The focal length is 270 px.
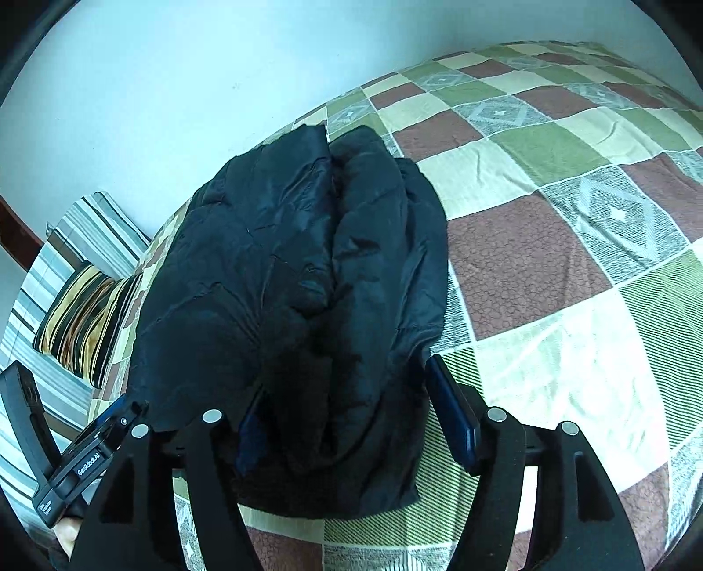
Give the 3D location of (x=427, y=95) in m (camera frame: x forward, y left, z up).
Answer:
(0.354, -0.120, 0.336)

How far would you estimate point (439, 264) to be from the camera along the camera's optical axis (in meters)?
0.157

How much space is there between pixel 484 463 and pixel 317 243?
127mm

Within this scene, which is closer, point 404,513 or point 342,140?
point 404,513

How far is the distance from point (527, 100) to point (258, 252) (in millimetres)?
384

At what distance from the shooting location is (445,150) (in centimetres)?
25.4

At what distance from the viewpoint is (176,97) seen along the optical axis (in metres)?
0.523

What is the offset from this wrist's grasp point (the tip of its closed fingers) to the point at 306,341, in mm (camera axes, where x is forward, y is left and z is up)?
(-8, 24, 16)

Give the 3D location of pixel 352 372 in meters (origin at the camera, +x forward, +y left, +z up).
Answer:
(0.112, 0.001, -0.033)

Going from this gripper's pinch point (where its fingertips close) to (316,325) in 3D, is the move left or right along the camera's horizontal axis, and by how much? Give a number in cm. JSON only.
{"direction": "left", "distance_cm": 2.0}

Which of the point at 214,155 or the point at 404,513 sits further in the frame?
the point at 214,155

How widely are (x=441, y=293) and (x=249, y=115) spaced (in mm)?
791

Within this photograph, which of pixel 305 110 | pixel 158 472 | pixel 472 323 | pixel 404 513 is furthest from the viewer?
pixel 305 110

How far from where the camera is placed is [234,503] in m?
0.044

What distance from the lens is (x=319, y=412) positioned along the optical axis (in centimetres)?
10.6

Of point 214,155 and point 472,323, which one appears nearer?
point 472,323

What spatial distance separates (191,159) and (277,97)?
37.6 centimetres

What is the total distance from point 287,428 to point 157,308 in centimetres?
13.6

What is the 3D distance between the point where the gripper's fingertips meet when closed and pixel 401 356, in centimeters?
2.2

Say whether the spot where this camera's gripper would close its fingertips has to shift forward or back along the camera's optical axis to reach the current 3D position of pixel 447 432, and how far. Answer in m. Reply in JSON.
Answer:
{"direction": "back", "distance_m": 0.043}

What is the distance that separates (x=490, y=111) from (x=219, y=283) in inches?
14.27

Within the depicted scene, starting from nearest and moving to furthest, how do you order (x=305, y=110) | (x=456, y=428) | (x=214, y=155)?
(x=456, y=428), (x=305, y=110), (x=214, y=155)

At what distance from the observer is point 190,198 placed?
0.800 m

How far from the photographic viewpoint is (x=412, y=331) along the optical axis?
13.7 cm

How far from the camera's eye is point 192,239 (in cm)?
18.3

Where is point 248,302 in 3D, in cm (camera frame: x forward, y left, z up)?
(14.2, 6.0, -0.4)

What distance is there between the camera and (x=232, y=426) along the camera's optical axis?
7.4 cm
